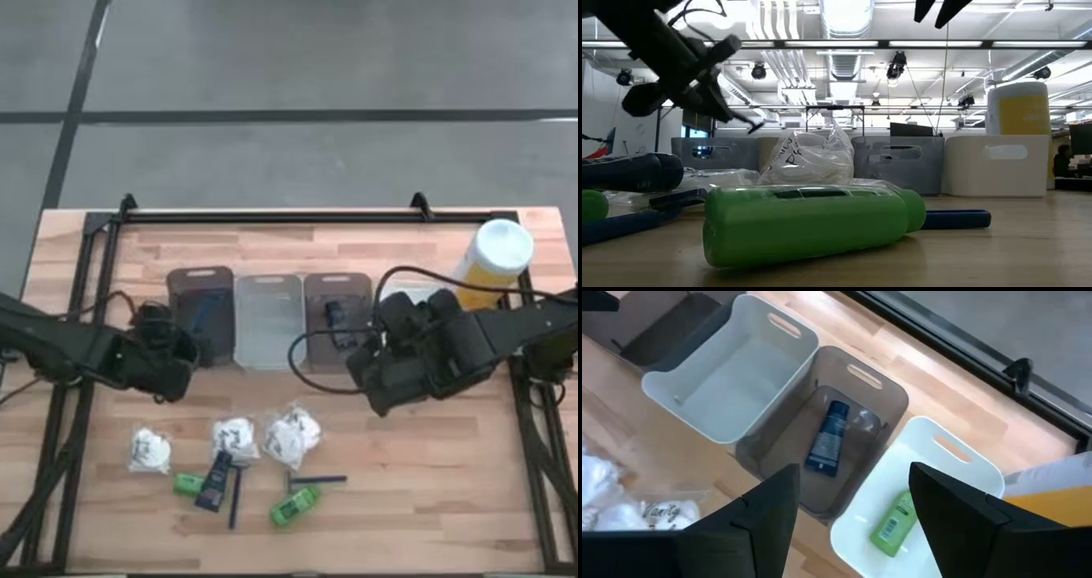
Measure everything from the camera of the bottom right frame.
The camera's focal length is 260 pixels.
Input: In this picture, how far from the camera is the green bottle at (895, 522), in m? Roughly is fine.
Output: about 0.32 metres
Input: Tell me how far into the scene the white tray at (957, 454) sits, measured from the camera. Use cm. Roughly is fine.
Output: about 34 centimetres
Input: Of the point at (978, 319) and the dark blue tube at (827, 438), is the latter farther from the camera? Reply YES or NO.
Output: NO
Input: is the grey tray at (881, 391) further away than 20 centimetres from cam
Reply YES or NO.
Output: YES
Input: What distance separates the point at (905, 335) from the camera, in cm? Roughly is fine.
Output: about 48 centimetres
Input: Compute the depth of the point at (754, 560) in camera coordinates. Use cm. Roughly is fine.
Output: about 6 centimetres
